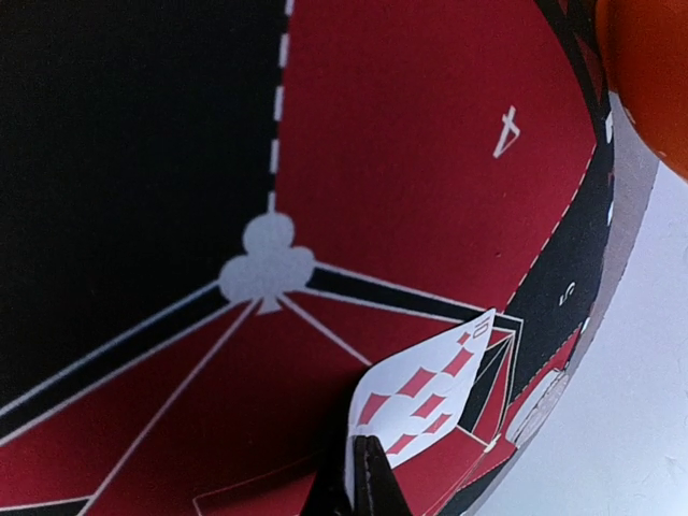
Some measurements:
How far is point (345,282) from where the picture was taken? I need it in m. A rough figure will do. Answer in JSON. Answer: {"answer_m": 0.07}
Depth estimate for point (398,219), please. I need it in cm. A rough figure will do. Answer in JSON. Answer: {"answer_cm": 7}
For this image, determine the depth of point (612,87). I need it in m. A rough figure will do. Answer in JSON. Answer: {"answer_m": 0.11}
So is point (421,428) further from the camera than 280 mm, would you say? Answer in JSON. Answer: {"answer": false}
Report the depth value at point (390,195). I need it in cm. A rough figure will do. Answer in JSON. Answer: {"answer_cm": 7}
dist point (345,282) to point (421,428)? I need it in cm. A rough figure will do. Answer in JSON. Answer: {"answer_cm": 8}
